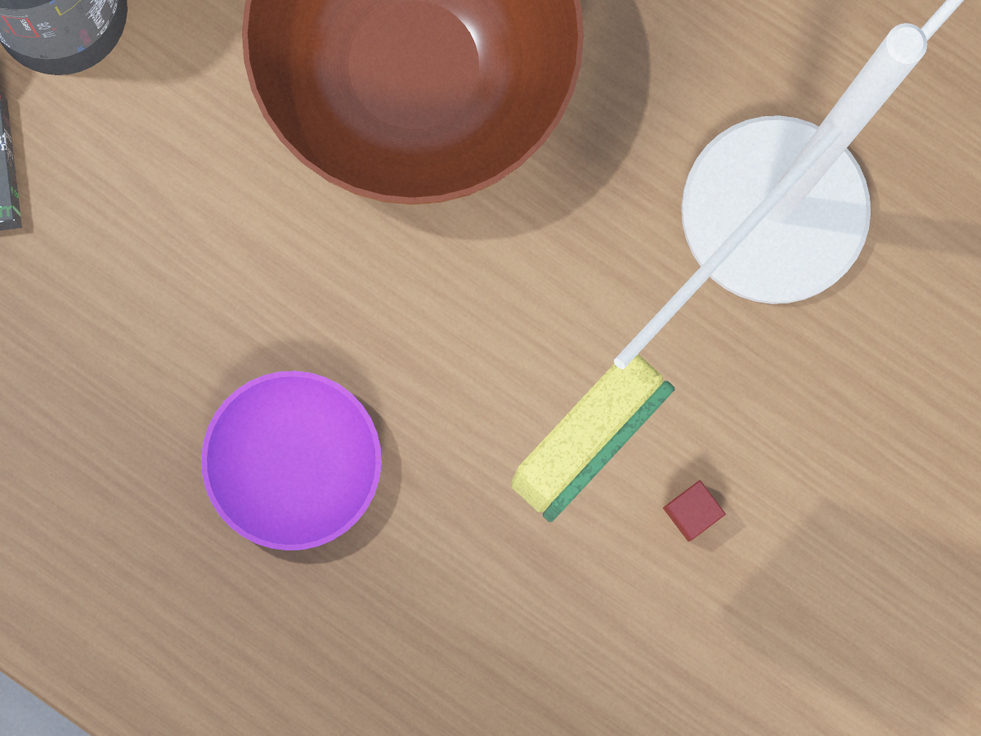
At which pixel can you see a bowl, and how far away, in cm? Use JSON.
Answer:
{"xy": [291, 460], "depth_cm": 142.3}

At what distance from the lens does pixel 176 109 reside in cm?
144.7

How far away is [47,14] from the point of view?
51.85 inches

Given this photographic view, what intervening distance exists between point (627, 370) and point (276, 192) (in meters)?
0.383

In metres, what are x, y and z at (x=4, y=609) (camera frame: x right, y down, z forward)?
(-0.265, 0.132, 1.415)

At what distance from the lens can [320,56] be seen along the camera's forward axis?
4.731ft

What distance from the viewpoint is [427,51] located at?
144.9 cm

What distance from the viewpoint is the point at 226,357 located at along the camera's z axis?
143.2 cm

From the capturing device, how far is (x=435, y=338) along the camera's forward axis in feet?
4.712

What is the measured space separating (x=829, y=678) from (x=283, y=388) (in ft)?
1.112

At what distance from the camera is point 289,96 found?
55.88 inches

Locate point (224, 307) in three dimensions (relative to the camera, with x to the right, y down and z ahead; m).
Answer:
(-0.147, -0.033, 1.435)

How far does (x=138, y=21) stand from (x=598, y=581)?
0.404 metres

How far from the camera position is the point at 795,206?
138.6cm

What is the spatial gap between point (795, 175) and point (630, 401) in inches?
5.37
